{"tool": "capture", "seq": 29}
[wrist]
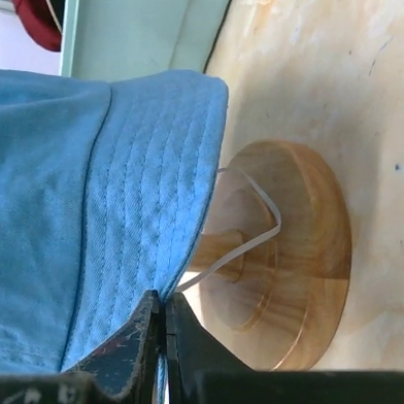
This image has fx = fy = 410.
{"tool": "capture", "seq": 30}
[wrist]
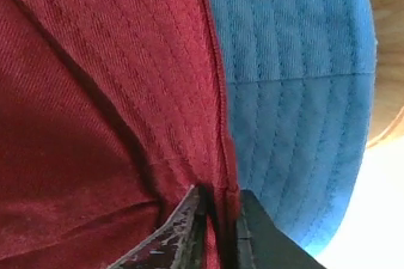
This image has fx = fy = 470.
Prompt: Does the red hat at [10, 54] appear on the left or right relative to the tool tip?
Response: left

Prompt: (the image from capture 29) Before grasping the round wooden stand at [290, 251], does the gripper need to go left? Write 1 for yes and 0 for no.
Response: 0

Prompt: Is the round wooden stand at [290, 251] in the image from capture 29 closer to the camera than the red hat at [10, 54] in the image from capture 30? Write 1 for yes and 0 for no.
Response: 0

